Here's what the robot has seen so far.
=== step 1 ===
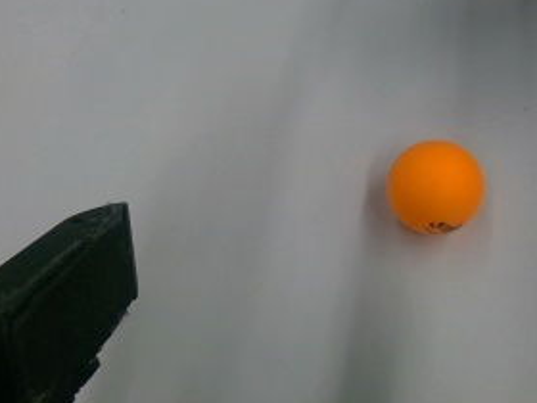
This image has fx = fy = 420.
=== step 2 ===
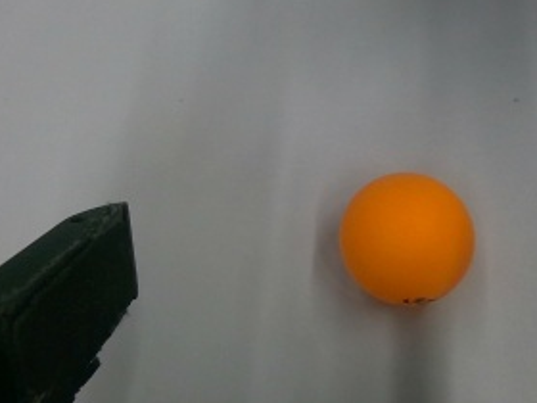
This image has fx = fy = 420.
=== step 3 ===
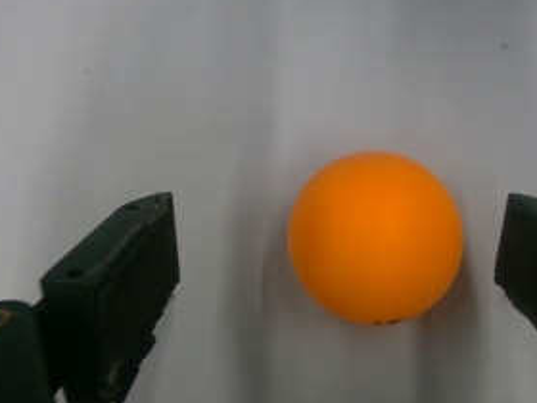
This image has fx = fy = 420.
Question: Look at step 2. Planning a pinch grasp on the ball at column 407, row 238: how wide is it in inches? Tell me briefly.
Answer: 1.5 inches

